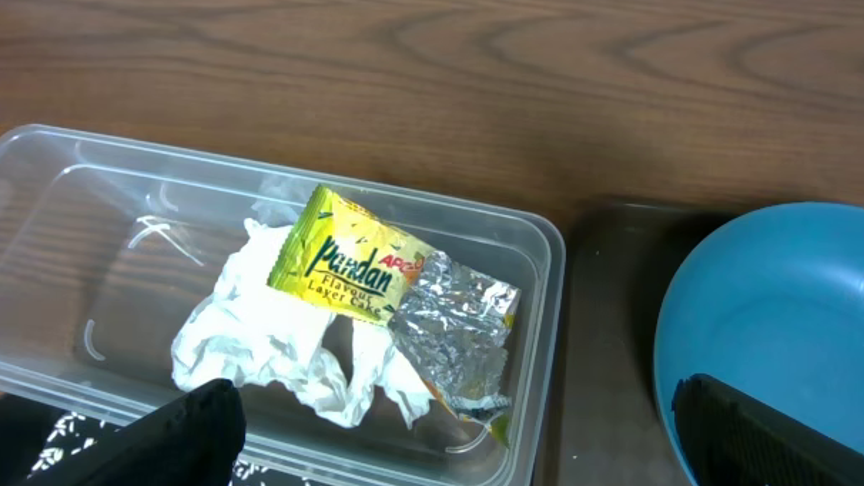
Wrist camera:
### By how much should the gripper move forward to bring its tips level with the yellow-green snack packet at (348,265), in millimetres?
Roughly 139 mm.

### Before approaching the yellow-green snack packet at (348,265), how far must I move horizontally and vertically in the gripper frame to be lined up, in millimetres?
The gripper should go 55 mm to the left and 47 mm down.

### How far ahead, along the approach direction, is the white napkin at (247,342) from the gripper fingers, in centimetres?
13.4 cm along the approach axis.

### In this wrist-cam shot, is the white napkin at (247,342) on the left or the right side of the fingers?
Left for the white napkin at (247,342).

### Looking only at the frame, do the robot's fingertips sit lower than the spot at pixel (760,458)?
No.

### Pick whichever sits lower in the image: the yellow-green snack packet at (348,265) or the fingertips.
The fingertips are lower in the image.

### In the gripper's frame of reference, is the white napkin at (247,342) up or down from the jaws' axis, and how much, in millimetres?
The gripper's vertical error to the white napkin at (247,342), expressed in its own frame, is 93 mm down.

